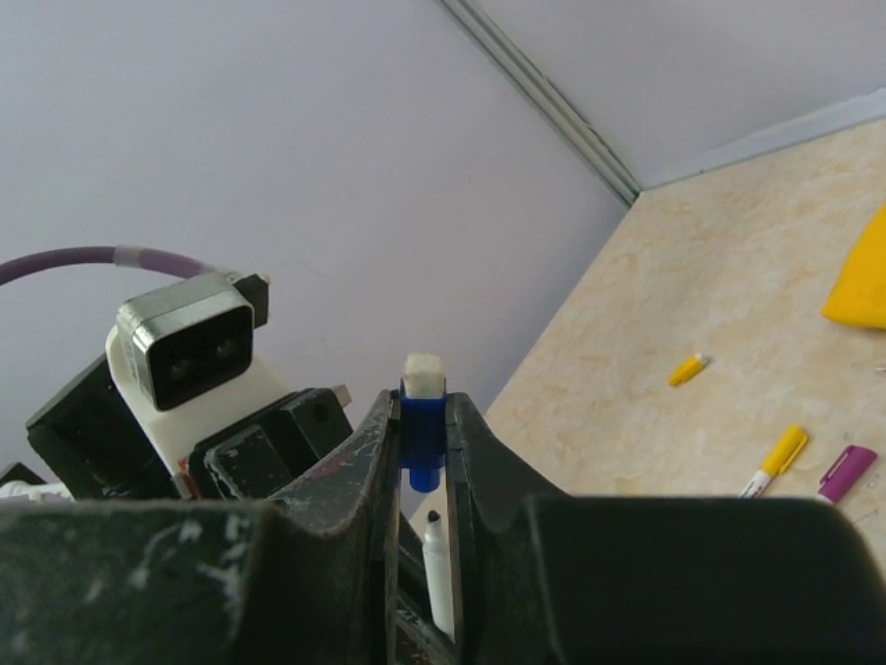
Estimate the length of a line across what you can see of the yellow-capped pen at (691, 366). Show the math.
Physical span ≈ 4.0 cm
Edge pixels: (672, 386), (702, 355)
Span in the image = √((702 - 672)² + (386 - 355)²) = 43 px
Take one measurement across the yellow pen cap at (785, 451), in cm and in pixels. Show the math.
Physical span ≈ 4.0 cm
Edge pixels: (768, 474), (801, 430)
Span in the image = √((801 - 768)² + (474 - 430)²) = 55 px
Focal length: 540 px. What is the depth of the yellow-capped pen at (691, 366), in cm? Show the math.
Distance from the camera = focal length · physical span / span in the image = 540 · 4.0 / 43 = 50.2 cm
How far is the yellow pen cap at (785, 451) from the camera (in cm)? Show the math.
Distance from the camera = focal length · physical span / span in the image = 540 · 4.0 / 55 = 39.3 cm
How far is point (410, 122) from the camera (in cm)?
80.6
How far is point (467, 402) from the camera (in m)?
0.142
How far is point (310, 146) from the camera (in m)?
0.759
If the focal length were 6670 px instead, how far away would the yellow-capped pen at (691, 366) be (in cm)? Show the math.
Distance from the camera = focal length · physical span / span in the image = 6670 · 4.0 / 43 = 620.5 cm
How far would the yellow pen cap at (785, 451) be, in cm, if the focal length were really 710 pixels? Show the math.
Distance from the camera = focal length · physical span / span in the image = 710 · 4.0 / 55 = 51.6 cm
